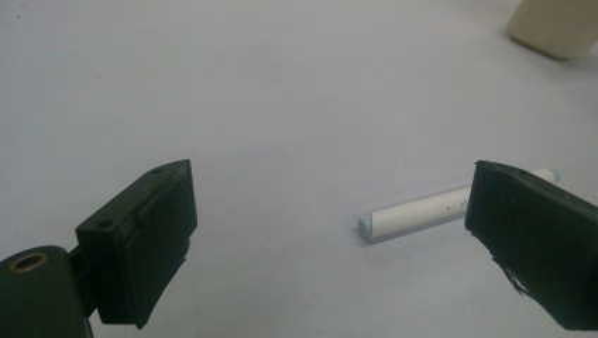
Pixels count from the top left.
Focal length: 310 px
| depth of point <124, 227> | 0.064m |
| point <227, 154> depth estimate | 0.188m |
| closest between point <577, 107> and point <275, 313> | point <275, 313> |
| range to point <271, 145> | 0.196m |
